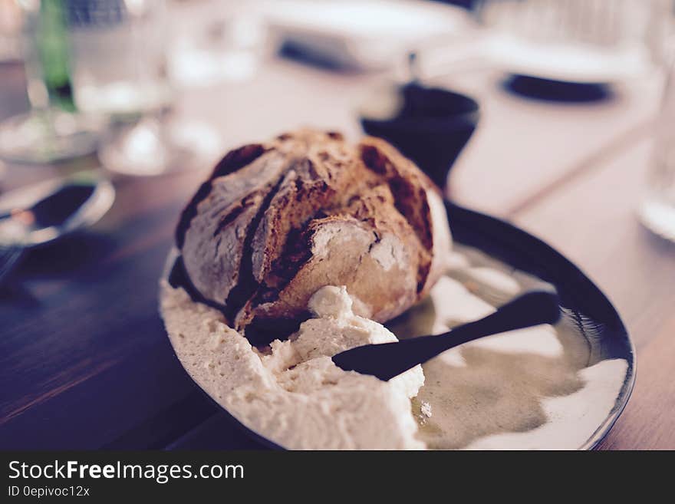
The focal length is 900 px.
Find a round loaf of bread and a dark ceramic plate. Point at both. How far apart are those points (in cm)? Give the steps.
Round loaf of bread: pixel (312, 229), depth ≈ 35.9 cm
Dark ceramic plate: pixel (570, 294), depth ≈ 38.4 cm
Offset across the image ≈ 11.3 cm
Depth offset = 38.4 - 35.9 = 2.5 cm
Straight-line distance = √(offset across the image² + depth offset²) = √(11.3² + 2.5²) = 11.6 cm
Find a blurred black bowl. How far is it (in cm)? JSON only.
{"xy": [421, 124], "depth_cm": 47.7}
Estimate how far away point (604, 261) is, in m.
0.443
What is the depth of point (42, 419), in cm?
33.6
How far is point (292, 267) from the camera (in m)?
0.357
